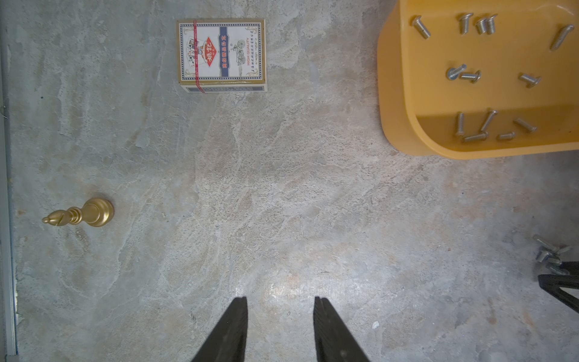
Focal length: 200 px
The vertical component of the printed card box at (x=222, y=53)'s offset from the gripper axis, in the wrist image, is 11.0 cm up.
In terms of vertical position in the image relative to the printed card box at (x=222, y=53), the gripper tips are further down.
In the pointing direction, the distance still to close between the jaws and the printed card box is 17.2 cm.
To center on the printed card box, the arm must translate left.
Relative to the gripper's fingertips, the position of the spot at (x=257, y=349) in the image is lower.
